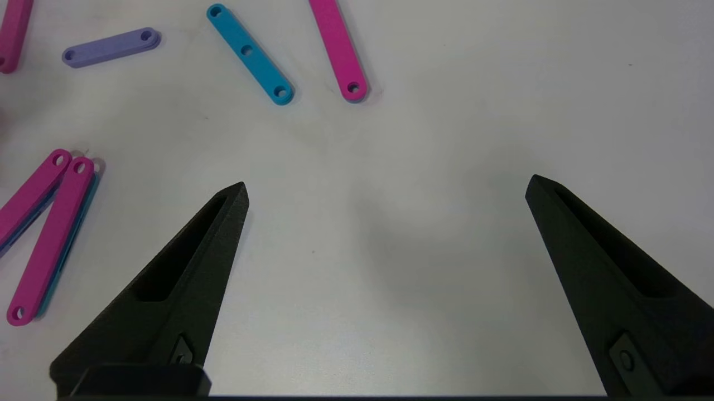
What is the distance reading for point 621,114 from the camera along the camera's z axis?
0.829 feet

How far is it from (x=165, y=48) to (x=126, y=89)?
0.160 feet

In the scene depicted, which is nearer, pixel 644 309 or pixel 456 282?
pixel 644 309

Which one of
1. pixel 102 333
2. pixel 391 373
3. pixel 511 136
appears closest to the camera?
pixel 102 333

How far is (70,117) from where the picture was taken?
30.8cm

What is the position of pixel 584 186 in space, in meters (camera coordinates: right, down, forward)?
(0.152, -0.013, 0.244)

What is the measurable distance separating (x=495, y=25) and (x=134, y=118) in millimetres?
301

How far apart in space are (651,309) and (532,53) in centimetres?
25.2

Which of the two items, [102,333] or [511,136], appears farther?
[511,136]

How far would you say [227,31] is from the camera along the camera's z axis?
300 mm

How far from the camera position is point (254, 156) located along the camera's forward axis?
278 mm

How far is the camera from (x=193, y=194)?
0.276 meters

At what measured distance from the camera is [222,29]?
300 millimetres

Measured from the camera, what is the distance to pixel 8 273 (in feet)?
0.915

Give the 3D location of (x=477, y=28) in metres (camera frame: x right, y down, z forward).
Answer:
(0.092, -0.138, 0.281)

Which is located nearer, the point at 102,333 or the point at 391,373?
the point at 102,333

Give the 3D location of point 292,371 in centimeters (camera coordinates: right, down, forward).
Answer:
(-4.4, 10.8, 23.6)

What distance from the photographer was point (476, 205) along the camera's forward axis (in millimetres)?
249

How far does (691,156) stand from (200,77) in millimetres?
367

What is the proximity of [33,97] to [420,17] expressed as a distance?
13.48 inches

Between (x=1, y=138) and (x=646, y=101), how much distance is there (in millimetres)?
514

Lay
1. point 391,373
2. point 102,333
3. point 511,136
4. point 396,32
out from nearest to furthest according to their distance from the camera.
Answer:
point 102,333 → point 391,373 → point 511,136 → point 396,32

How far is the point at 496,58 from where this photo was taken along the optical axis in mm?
274
